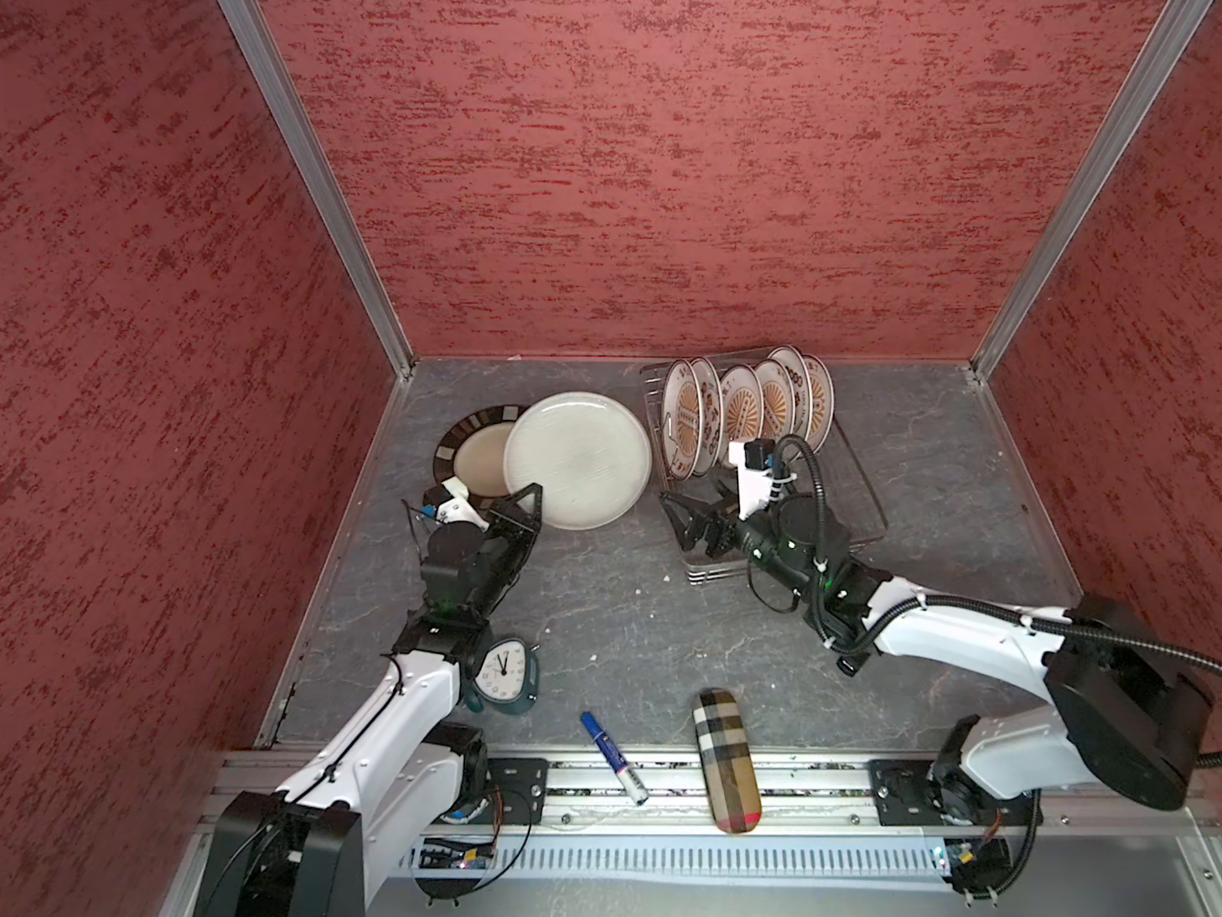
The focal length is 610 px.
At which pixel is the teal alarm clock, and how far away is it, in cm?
(529, 700), 79.6 cm
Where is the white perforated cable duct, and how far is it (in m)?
(518, 857), 0.706 m
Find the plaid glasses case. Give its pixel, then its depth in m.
(730, 773), 0.735 m
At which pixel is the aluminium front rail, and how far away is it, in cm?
(789, 790), 76.5 cm
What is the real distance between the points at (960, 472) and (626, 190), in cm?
75.7
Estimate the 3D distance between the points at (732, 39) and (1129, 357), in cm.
73.5
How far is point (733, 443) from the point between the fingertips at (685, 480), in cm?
11.2
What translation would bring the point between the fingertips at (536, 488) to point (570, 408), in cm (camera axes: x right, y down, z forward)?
3.9, -11.1, 4.8
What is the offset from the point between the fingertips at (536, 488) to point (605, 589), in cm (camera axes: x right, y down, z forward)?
8.6, 16.5, 9.0
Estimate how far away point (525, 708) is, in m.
0.810
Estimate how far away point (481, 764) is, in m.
0.679
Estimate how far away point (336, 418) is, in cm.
103.6
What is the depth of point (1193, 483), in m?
0.782
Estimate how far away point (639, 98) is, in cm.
87.0
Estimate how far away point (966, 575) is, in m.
0.961
